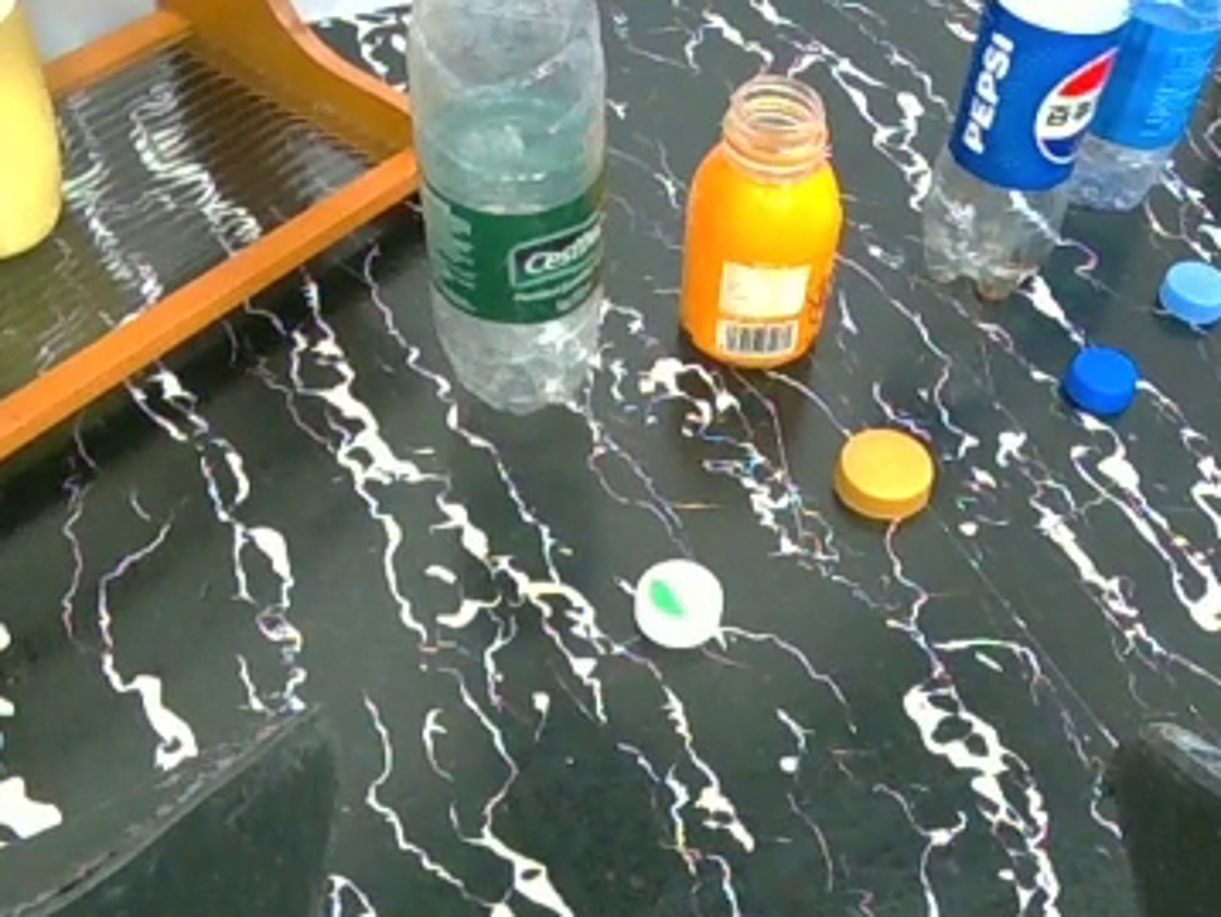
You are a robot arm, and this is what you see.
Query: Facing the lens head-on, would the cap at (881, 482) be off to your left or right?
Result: left
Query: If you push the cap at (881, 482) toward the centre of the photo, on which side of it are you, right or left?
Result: right
